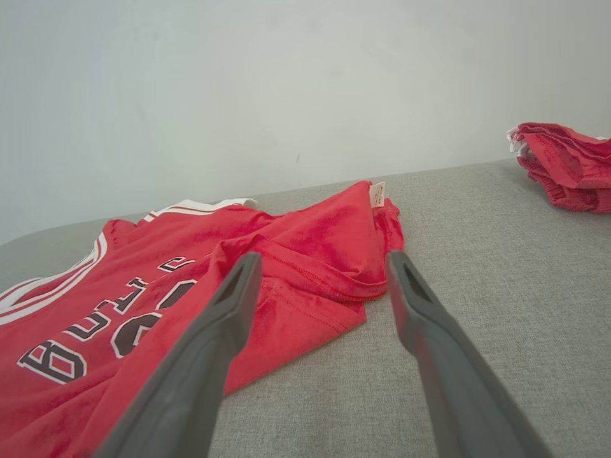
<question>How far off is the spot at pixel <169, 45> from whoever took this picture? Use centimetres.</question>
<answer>55.9 centimetres</answer>
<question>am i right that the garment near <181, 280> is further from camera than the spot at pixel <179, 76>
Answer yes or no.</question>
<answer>No</answer>
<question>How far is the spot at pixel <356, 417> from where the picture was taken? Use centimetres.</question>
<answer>16.4 centimetres</answer>
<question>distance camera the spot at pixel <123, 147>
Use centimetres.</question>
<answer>66.0 centimetres</answer>
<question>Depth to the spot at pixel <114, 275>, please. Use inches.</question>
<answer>13.1 inches</answer>
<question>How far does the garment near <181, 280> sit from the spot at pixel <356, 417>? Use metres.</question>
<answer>0.191 metres</answer>
